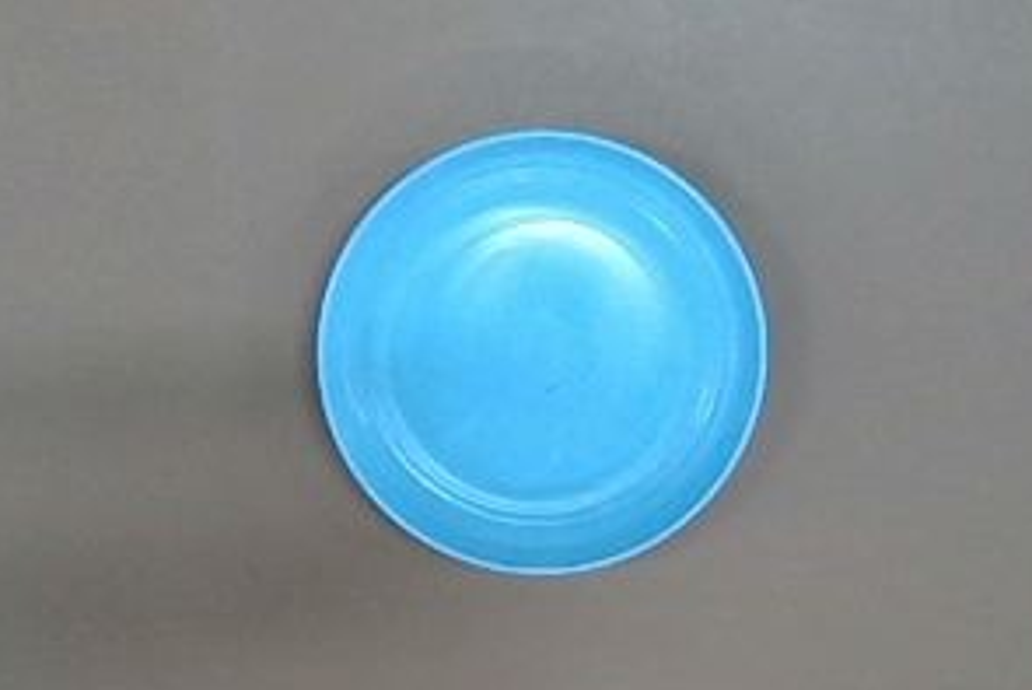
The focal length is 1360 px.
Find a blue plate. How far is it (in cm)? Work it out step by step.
Location: (540, 348)
Edge pixels: (316, 353), (767, 353)
Span in the image = 767 - 316 = 451 px
Actual span ≈ 19.9 cm
Depth = focal length × actual span / span in the image = 1360 × 19.9 / 451 = 60.0 cm
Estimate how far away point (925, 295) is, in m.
0.612
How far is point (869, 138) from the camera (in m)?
0.600
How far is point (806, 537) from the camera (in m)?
0.634
